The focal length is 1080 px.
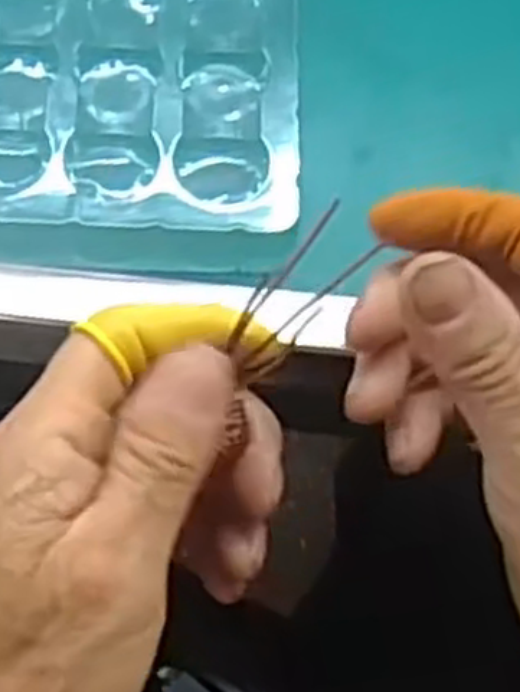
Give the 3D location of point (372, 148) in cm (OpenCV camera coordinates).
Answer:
(3.7, -6.5, 35.5)

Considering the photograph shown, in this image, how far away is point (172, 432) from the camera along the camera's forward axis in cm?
25.7

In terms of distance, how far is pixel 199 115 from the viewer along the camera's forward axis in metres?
0.352

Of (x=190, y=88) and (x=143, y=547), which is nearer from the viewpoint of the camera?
(x=143, y=547)

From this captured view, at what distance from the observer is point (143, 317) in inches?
10.69

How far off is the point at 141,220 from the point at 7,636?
0.434ft

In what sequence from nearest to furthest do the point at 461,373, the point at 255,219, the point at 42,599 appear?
the point at 42,599
the point at 461,373
the point at 255,219

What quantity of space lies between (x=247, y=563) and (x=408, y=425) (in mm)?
60

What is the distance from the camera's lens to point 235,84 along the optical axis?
36.2 centimetres

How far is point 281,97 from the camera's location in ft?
1.124

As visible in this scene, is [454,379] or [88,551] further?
[454,379]

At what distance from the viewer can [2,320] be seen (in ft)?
1.086

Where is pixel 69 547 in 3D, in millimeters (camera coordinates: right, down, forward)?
(-42, 45, 242)

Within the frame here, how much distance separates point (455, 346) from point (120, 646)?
10.4 cm

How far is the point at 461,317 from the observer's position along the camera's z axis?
262mm

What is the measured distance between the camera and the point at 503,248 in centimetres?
28.5

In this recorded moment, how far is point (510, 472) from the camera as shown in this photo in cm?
26.7

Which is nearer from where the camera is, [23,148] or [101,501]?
[101,501]

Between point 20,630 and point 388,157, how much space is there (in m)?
0.195

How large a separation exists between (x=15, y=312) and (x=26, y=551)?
4.27 inches

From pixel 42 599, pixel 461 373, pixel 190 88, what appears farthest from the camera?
pixel 190 88

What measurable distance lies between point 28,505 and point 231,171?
0.482 feet

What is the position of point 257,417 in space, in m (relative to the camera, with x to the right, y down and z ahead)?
(-0.001, 0.018, 0.282)
